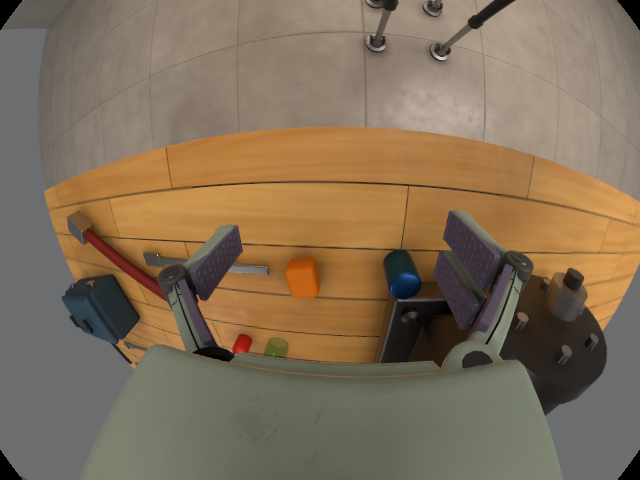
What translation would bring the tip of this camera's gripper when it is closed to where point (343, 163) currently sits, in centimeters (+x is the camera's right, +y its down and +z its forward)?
(1.9, -10.1, 16.1)

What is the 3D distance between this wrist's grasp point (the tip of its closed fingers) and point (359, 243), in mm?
215

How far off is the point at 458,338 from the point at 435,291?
0.09 m

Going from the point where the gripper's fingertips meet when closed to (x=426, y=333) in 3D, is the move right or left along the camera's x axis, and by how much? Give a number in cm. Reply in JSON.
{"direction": "right", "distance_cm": 14.5}

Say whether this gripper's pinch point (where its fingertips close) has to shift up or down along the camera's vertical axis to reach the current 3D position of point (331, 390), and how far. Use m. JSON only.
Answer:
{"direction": "down", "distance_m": 0.024}

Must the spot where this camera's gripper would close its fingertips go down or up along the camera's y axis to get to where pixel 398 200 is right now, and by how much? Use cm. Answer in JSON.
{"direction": "up", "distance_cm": 5.5}

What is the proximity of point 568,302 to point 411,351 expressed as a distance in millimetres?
290

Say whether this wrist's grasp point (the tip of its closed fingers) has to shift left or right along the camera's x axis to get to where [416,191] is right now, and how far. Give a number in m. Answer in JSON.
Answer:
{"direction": "right", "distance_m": 0.122}

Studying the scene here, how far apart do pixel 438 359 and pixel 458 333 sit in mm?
52

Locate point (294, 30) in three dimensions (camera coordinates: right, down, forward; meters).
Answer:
(-0.116, -0.957, 0.740)

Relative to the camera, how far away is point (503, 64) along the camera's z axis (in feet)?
2.12

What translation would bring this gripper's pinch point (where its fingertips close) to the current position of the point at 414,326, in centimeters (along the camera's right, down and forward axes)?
(12.8, 12.7, 17.5)

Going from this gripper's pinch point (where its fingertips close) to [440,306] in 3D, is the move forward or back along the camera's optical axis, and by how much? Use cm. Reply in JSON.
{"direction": "forward", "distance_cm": 18.6}

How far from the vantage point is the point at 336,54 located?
785mm

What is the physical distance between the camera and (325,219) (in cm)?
32.9

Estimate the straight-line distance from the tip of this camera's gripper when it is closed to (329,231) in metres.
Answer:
0.21

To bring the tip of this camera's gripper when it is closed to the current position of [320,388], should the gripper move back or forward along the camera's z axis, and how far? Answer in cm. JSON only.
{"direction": "back", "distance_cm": 9.7}

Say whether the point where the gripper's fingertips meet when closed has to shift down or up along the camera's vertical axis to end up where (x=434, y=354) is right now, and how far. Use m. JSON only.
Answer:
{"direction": "down", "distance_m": 0.152}

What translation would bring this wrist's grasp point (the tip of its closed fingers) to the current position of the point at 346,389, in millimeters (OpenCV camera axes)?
(-8, 24, -98)

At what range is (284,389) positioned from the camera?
0.03 m
